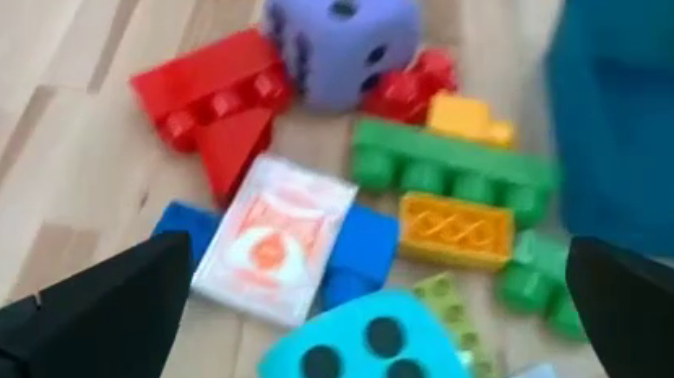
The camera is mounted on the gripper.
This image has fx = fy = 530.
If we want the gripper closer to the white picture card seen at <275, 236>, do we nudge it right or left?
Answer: left
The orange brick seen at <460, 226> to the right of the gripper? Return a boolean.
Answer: true
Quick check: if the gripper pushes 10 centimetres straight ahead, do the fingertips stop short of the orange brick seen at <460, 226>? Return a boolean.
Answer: true
